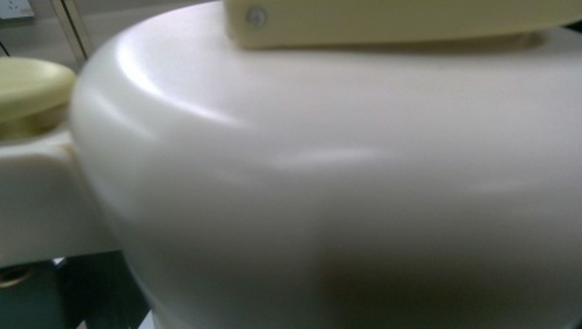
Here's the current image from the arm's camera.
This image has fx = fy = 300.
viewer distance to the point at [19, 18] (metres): 0.944
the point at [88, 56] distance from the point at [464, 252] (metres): 1.392
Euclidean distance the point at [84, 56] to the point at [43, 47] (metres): 0.121
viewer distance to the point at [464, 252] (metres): 0.045
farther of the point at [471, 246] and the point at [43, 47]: point at [43, 47]
